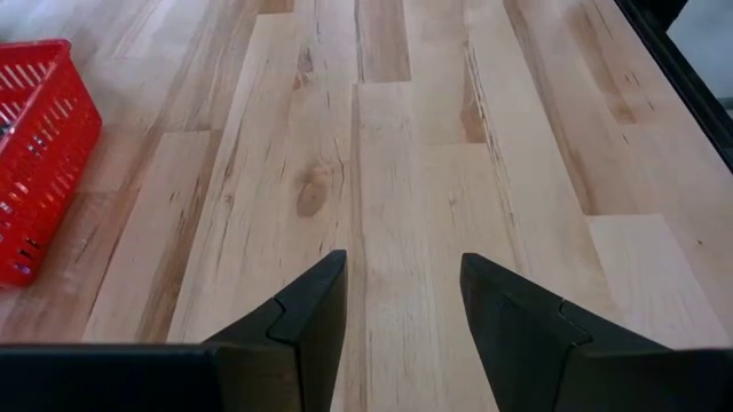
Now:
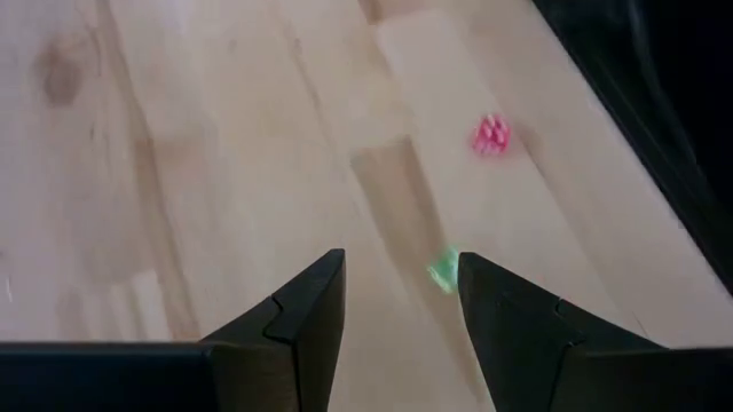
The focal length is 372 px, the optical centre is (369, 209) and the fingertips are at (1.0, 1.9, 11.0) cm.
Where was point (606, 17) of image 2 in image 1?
out of view
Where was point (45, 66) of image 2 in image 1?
[301, 183]
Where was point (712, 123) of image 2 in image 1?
out of view
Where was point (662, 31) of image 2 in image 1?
out of view
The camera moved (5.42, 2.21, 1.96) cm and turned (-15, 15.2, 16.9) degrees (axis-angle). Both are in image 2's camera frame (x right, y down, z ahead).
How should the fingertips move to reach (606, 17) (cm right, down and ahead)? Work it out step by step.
Match in image 1: out of view, so can't triangulate
Depth by eye ≈ 18.4 cm
Right of the camera ≈ 11.9 cm
Down from the camera ≈ -9.6 cm
Offset = (right, down, depth) - fingertips = (11.9, -9.6, 18.4) - (1.0, 1.9, 11.0) = (10.9, -11.5, 7.4) cm
Would the fingertips close on that exact spot? no
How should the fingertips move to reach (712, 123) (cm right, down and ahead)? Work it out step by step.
Match in image 1: out of view, so can't triangulate
Depth by eye ≈ 18.5 cm
Right of the camera ≈ 17.3 cm
Down from the camera ≈ -4.4 cm
Offset = (right, down, depth) - fingertips = (17.3, -4.4, 18.5) - (1.0, 1.9, 11.0) = (16.3, -6.3, 7.5) cm
Would the fingertips close on that exact spot? no
